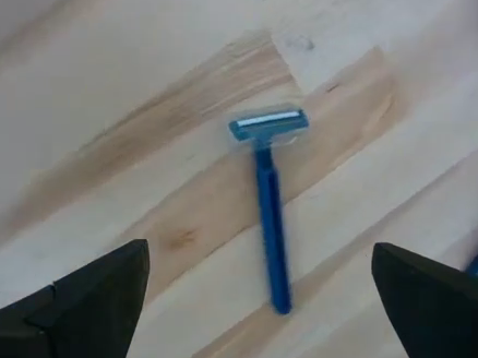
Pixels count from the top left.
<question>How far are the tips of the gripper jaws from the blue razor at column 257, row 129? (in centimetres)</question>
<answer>8.3</answer>
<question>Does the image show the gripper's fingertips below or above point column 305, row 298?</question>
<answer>above</answer>
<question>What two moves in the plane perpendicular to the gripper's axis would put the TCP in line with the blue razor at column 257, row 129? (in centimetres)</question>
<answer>0.3 to the right, 2.6 up</answer>
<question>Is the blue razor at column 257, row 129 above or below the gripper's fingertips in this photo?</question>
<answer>above</answer>
